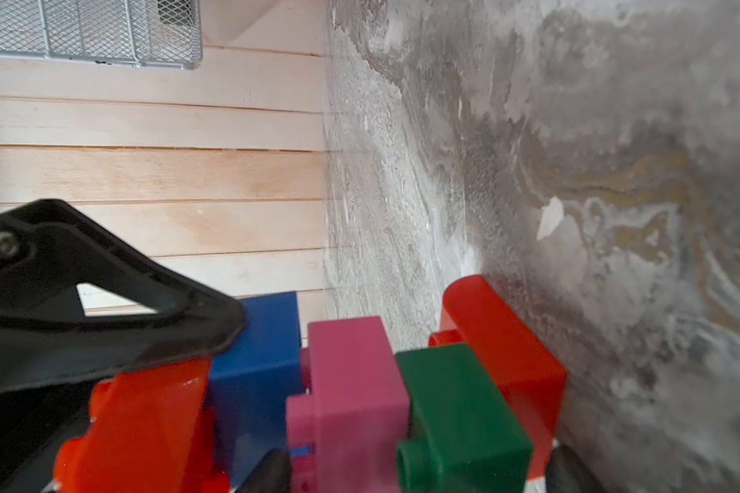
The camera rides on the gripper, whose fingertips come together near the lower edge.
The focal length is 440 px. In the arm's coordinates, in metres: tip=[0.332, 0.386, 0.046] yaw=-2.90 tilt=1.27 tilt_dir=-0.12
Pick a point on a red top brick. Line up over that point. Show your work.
Red top brick: at (139, 469)
Where the gripper would land: (563, 443)
Error right in the picture ≈ -0.003 m
Error up in the picture ≈ 0.010 m (measured in the arm's xy plane; from this camera angle, the point appears below the landing spot)
Picture right, in the arm's axes = (cos(yaw), sin(yaw)) = (cos(-2.90), sin(-2.90)) = (-0.971, -0.239)
Picture up, in the arm's axes = (-sin(yaw), cos(yaw)) = (0.239, -0.971)
Move = error right × picture right + error up × picture up = -0.003 × (-0.971, -0.239) + 0.010 × (0.239, -0.971) = (0.005, -0.009) m
New position = tip + move = (0.332, 0.386) + (0.005, -0.009) = (0.337, 0.377) m
Length of the move = √(0.005² + (-0.009)²) = 0.010 m
Already lined up (within 0.02 m)? 0.010 < 0.02, so yes
